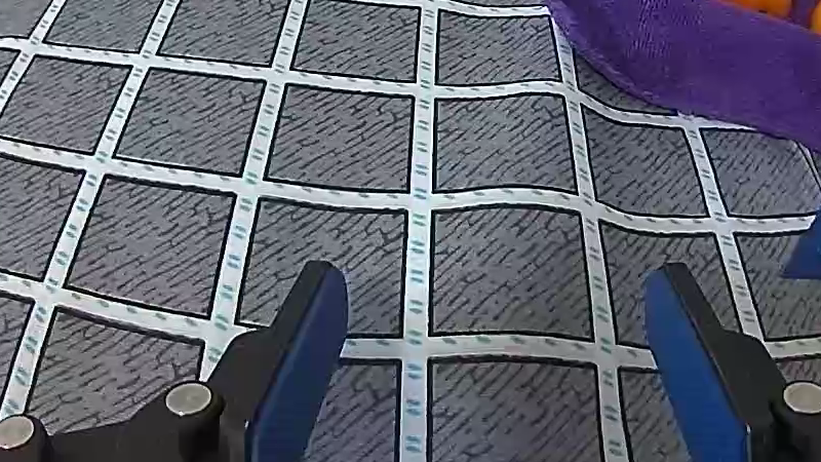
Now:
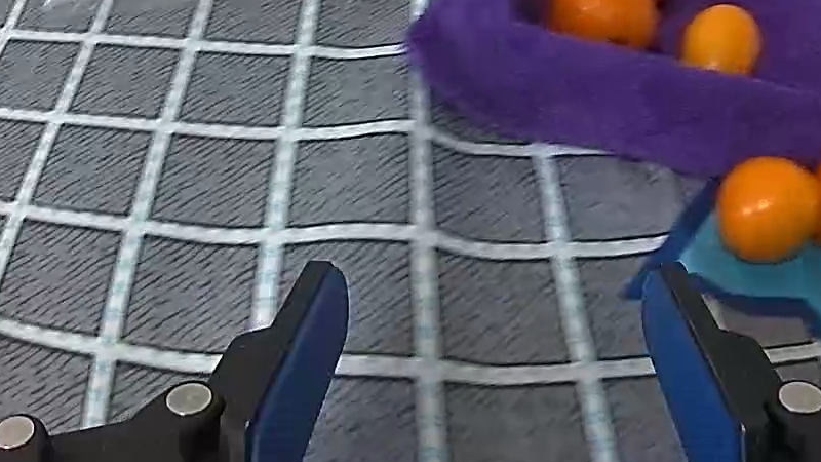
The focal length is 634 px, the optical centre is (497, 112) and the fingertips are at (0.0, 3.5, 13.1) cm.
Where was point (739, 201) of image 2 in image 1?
out of view
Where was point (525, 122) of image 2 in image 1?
[669, 93]
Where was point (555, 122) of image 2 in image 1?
[697, 95]
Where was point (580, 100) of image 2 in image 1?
[722, 72]
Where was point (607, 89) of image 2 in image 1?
[761, 61]
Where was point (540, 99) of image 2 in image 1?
[684, 68]
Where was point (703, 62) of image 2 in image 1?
out of view
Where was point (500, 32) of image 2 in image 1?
out of view
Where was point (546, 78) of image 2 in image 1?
[695, 46]
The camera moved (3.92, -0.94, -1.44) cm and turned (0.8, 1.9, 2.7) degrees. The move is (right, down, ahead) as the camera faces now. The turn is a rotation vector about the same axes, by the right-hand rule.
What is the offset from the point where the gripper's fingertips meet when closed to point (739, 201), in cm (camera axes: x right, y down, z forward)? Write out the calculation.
Same point in image 1: out of view, so can't triangulate
Estimated depth ≈ 18.3 cm
Right of the camera ≈ 7.4 cm
Down from the camera ≈ 2.7 cm
Offset = (right, down, depth) − fingertips = (7.4, 2.7, 18.3) − (0.0, 3.5, 13.1) = (7.4, -0.8, 5.2) cm
Between the fingers? no
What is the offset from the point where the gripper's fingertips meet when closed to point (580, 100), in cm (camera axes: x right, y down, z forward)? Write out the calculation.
Same point in image 1: (722, 72)
Lens distortion: too large to triangulate
Estimated depth ≈ 20.1 cm
Right of the camera = (x − centre x) × depth ÷ focal length = (580 − 497) × 20.1 ÷ 634 = 2.6 cm
Down from the camera = (y − centre y) × depth ÷ focal length = (100 − 112) × 20.1 ÷ 634 = -0.4 cm
Offset = (right, down, depth) − fingertips = (2.6, -0.4, 20.1) − (0.0, 3.5, 13.1) = (2.6, -3.9, 7.0) cm
Between the fingers? no
